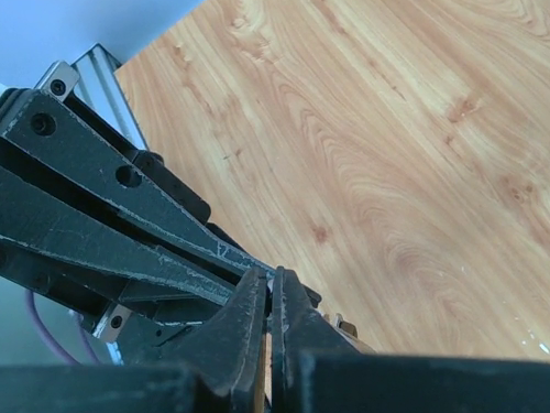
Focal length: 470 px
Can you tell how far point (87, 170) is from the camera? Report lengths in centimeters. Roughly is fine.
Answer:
16
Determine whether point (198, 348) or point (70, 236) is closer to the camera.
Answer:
point (198, 348)
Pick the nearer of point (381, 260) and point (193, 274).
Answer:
point (193, 274)
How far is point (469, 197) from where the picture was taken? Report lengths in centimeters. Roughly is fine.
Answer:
40
